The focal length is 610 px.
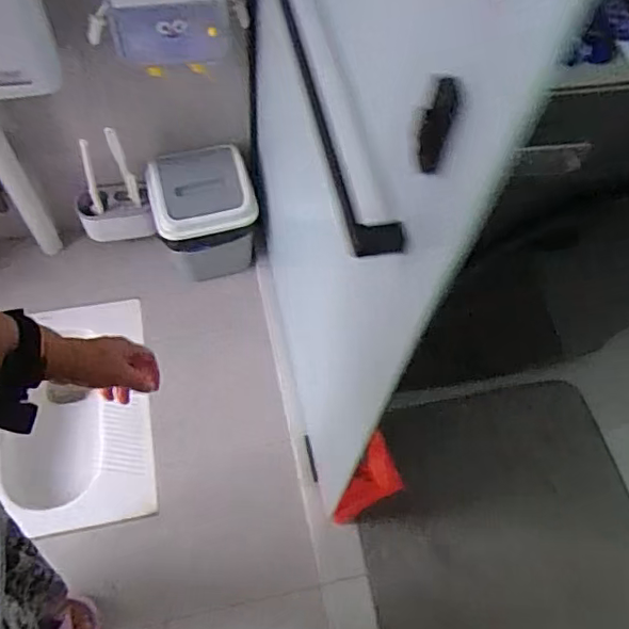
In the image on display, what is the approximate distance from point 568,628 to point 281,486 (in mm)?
584

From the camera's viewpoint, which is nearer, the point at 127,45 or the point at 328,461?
the point at 127,45

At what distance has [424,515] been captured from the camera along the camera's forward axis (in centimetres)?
121.6

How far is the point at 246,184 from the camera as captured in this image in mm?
1277

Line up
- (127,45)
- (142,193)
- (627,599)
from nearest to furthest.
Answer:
(127,45)
(627,599)
(142,193)

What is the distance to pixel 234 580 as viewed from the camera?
1.172 m

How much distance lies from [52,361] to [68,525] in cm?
74.4

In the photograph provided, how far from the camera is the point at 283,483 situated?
1227mm

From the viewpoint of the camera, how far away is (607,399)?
1600mm

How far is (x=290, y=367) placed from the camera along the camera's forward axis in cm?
132.3

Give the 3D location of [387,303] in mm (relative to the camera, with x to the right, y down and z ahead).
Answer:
(152, -23, 1260)

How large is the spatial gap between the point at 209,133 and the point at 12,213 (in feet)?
1.533

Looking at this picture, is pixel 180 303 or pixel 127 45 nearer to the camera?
pixel 127 45

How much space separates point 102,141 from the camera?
118.2cm

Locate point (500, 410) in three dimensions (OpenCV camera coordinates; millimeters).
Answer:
(422, 219, 1371)

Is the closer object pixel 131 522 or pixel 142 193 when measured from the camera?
pixel 131 522

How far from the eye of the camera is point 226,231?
1262 millimetres

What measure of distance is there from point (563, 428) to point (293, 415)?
0.589 metres

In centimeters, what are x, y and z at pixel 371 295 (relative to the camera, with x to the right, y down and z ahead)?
(12.0, -3.9, 127.1)

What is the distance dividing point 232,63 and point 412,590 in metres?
1.014

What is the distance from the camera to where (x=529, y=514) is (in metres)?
1.221

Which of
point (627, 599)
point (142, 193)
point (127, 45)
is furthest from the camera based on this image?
point (142, 193)

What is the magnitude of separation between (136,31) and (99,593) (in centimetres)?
99.7
